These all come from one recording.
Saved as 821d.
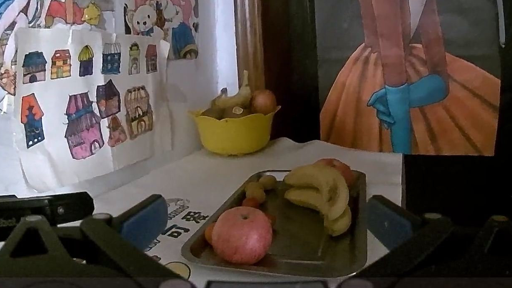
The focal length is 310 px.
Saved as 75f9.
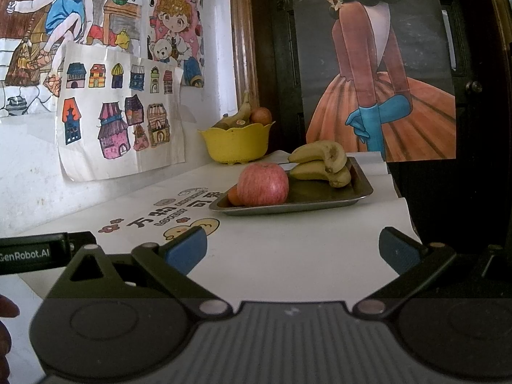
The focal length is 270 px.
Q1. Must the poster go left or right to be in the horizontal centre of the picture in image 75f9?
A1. Left

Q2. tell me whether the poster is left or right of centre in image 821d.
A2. Left

